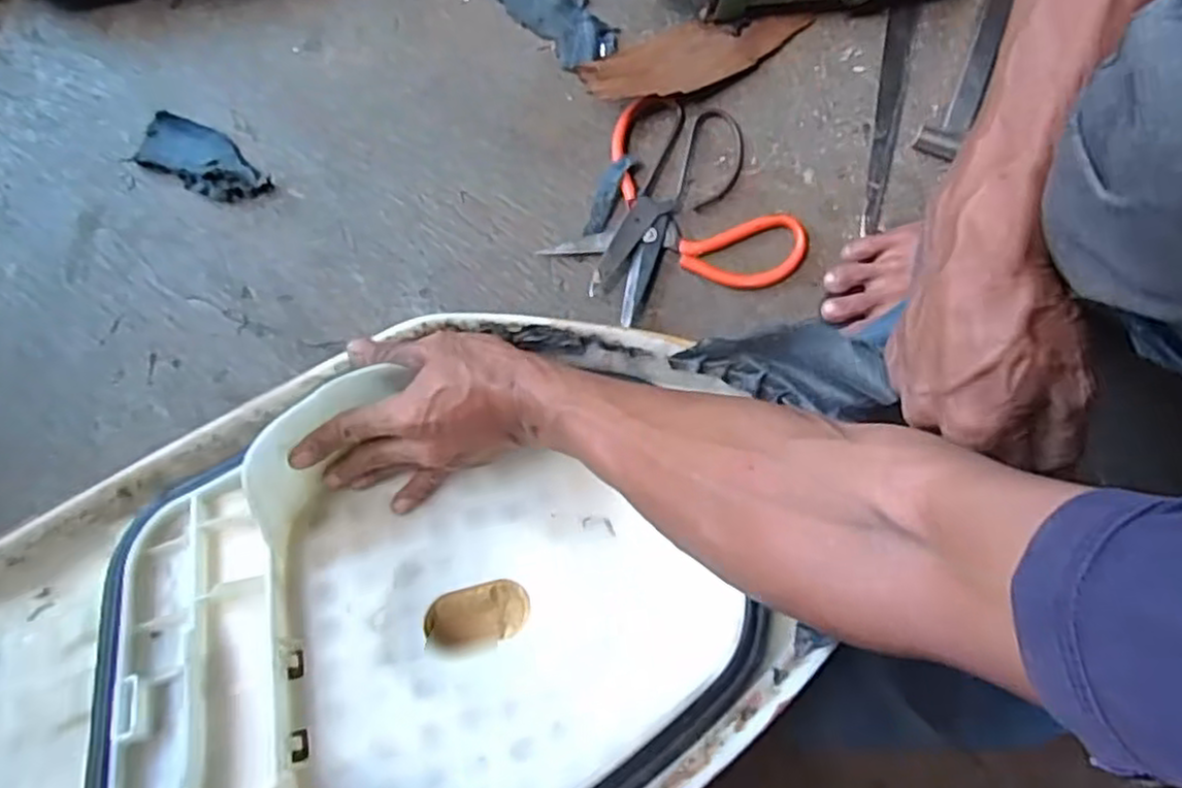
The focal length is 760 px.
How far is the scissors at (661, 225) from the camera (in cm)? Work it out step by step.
Edge pixels: (616, 117), (795, 273)
Actual span parallel to the image plane ≈ 18.3 cm
Apparent span = √((795 - 616)² + (273 - 117)²) = 237 px
Distance = focal length × actual span / apparent span = 760 × 18.3 / 237 = 58.7 cm
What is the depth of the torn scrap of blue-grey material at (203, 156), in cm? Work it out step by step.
Edge pixels: (146, 127), (272, 190)
Actual span parallel to the image plane ≈ 11.1 cm
Apparent span = √((272 - 146)² + (190 - 127)²) = 141 px
Distance = focal length × actual span / apparent span = 760 × 11.1 / 141 = 59.8 cm
